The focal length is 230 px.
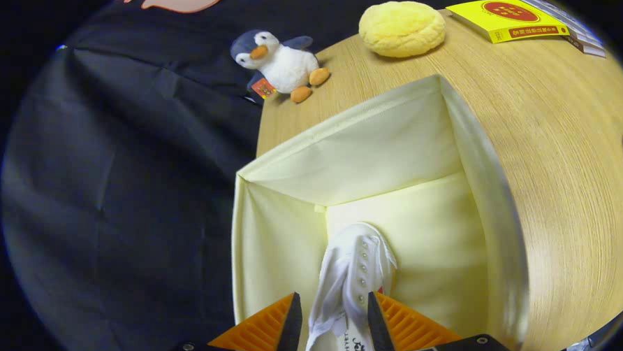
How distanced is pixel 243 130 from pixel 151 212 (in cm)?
49.7

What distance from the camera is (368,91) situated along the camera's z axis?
0.381 metres

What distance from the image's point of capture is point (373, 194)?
11.01 inches

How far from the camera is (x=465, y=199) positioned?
0.211 metres

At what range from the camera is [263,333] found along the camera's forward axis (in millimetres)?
84

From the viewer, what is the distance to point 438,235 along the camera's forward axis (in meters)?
0.220

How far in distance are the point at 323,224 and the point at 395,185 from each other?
118 mm

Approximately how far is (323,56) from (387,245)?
1.703 feet

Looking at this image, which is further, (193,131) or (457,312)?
(193,131)

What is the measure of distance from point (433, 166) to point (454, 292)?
0.164 metres

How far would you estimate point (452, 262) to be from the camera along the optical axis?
0.655 ft

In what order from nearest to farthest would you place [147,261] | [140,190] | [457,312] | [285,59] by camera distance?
[457,312]
[285,59]
[147,261]
[140,190]

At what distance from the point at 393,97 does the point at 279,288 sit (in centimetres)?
22.7

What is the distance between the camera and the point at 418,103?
0.134 meters

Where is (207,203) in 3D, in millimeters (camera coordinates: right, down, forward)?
(-365, 102, 736)

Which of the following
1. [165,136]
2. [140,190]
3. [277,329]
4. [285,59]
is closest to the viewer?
[277,329]

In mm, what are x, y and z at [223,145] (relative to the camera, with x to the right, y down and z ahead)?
(-342, -140, 850)

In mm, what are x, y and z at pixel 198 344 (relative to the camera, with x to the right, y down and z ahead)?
(-50, 76, 60)

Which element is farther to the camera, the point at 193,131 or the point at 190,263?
the point at 193,131

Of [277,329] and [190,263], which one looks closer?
[277,329]

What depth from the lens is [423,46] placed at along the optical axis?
0.944ft

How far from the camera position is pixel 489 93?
0.237 metres

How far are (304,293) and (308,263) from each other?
44 mm
